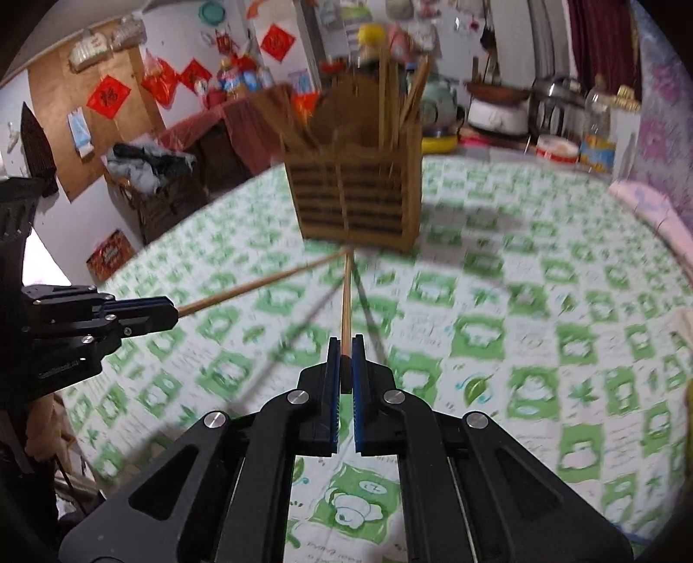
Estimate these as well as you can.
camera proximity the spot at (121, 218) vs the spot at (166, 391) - the spot at (166, 391)
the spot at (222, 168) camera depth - 87.9 inches
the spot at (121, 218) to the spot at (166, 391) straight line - 89.3 inches
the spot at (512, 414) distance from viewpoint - 5.3 inches
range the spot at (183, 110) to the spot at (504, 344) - 113.6 inches
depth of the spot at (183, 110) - 72.0 inches
